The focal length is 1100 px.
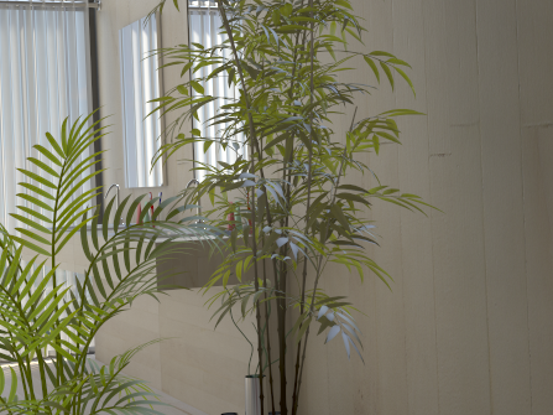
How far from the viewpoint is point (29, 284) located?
253cm

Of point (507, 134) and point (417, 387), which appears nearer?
point (507, 134)

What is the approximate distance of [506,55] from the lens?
289 centimetres

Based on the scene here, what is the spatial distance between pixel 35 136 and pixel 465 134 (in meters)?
3.71

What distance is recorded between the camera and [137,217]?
5.42 meters

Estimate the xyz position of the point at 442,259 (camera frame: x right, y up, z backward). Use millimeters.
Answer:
(487, -152, -3218)

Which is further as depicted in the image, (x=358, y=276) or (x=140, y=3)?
(x=140, y=3)

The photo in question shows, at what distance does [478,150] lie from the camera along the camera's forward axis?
3027 mm

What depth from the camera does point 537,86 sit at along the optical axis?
278cm

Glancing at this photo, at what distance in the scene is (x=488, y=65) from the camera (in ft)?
9.73

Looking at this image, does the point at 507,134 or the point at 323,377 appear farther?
the point at 323,377

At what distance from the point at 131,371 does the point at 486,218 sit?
10.2ft

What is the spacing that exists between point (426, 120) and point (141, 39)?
2.72 metres

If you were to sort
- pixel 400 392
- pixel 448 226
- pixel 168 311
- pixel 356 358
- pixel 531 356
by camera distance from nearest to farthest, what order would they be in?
pixel 531 356 < pixel 448 226 < pixel 400 392 < pixel 356 358 < pixel 168 311

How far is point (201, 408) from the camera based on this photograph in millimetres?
4763

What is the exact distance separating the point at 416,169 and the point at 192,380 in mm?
1928

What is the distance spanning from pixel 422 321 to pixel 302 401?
96 cm

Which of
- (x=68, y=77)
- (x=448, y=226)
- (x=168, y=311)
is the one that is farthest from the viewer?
(x=68, y=77)

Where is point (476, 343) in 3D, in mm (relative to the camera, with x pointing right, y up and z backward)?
(563, -381, -3078)

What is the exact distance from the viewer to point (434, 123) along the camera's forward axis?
127 inches

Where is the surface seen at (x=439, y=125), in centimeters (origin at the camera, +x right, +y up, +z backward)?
(48, 24, -320)

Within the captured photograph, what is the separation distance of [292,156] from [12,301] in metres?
0.88

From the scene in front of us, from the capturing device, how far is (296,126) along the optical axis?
2.91 meters
